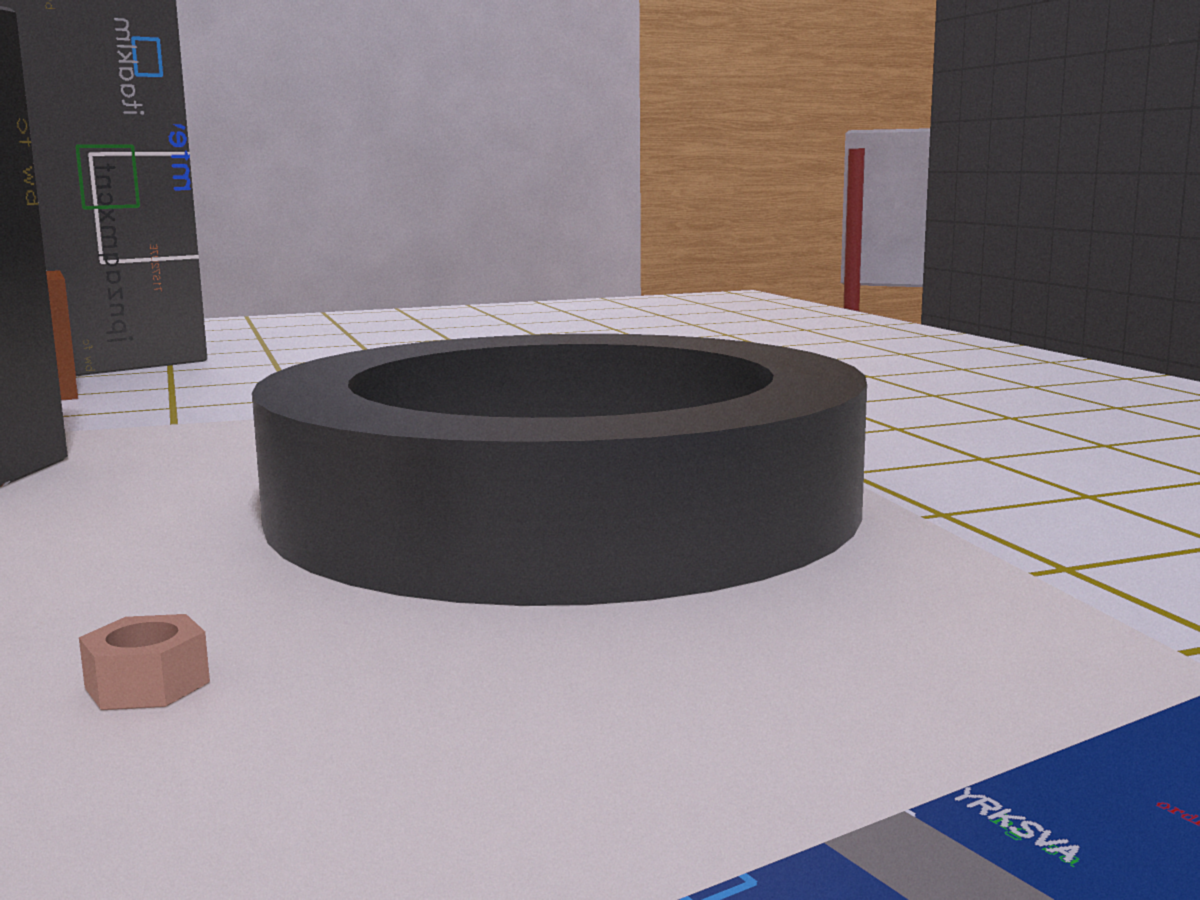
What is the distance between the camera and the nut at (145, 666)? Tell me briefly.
It's roughly 0.141 metres from the lens.
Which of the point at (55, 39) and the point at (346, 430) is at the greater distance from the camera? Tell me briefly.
The point at (55, 39), by depth.
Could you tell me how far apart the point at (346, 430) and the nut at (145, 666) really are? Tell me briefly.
approx 0.048 metres
